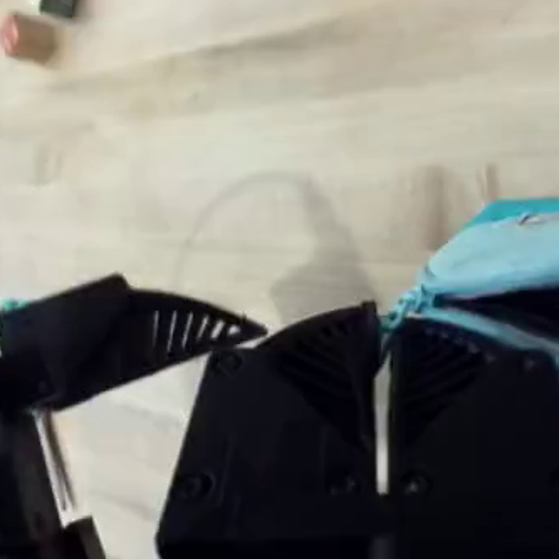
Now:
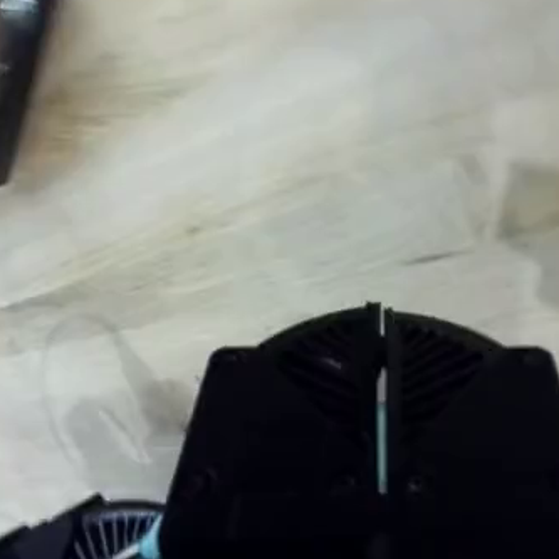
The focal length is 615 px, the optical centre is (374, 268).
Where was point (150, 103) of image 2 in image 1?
out of view
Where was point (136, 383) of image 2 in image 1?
[376, 172]
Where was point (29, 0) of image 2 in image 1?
out of view
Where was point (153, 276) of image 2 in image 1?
[481, 11]
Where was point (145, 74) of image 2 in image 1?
out of view
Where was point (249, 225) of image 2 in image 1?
out of view
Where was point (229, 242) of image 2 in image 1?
out of view
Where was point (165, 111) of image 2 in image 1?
out of view
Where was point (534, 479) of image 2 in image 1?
on the gripper
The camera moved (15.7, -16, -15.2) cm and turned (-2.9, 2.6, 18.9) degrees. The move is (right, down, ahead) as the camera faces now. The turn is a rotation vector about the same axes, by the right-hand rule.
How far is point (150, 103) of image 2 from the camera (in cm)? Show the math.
Same point in image 1: out of view, so can't triangulate
Depth by eye ≈ 41.8 cm
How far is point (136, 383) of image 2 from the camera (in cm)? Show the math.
Same point in image 1: (376, 172)
Lens distortion: small
Without the rotation = (376, 172) rotated by (2.9, -2.6, -18.9) degrees = (312, 149)
Shift in y = 149 − 383 = -234 px
Pixels from centre = 149 − 268 = -119 px
Depth = (focal length × move down − pixels from centre × move ahead) ÷ shift = (615 × (-16) − (-119) × (-15.2)) ÷ (-234) = (-9840 − 1808.8) ÷ (-234) = -11648.8 ÷ (-234) = 49.8 cm
